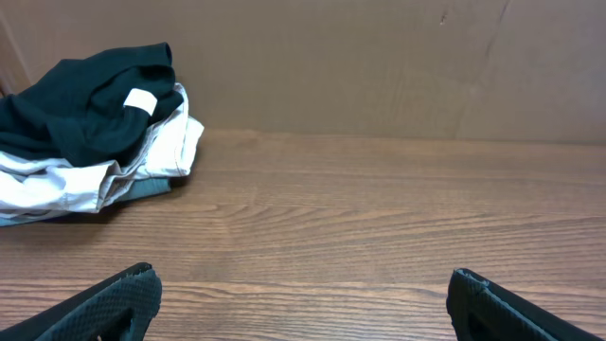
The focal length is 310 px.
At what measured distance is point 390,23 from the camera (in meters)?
0.508

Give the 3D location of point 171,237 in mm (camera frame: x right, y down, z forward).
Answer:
(-149, 74, 344)

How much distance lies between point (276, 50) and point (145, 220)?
34.2cm

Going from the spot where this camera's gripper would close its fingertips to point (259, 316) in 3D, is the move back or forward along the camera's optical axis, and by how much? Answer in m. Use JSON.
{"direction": "forward", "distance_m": 0.172}

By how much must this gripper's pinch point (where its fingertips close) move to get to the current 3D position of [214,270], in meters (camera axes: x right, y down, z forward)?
(-0.089, 0.066, 0.213)

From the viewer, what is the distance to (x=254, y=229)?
1.192 ft

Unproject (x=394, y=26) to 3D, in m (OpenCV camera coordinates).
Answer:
(0.150, -0.241, 0.511)

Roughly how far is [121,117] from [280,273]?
0.257 m

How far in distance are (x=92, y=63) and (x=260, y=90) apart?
259 mm

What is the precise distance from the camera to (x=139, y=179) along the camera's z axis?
0.372 m

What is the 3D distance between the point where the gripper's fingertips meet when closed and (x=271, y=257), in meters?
0.242

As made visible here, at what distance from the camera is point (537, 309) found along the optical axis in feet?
0.219

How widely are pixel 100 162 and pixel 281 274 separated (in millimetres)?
219

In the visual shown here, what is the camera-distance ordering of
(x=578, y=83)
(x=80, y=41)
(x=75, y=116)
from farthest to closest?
(x=578, y=83)
(x=80, y=41)
(x=75, y=116)

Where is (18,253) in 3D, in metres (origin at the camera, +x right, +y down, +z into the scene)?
(-0.291, 0.084, 0.311)

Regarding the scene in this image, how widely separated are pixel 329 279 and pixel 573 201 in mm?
418

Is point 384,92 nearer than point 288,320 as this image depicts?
No

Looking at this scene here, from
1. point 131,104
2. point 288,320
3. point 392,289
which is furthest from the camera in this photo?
point 131,104

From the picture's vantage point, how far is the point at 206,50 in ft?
1.717

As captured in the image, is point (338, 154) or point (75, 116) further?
point (338, 154)

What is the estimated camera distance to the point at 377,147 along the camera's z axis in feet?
1.907

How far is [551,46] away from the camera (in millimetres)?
543

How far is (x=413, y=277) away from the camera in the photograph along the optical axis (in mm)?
317

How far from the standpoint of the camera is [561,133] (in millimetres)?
649

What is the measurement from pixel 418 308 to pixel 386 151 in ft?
1.096

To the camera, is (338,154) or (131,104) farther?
(338,154)

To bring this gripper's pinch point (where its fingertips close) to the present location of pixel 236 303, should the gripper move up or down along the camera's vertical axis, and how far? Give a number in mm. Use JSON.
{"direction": "down", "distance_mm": 86}
